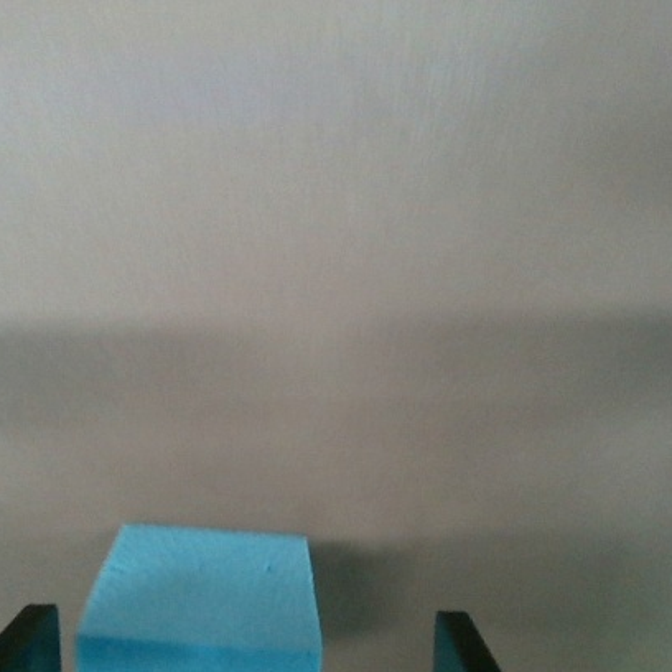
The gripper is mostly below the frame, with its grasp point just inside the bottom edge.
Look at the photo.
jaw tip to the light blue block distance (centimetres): 2
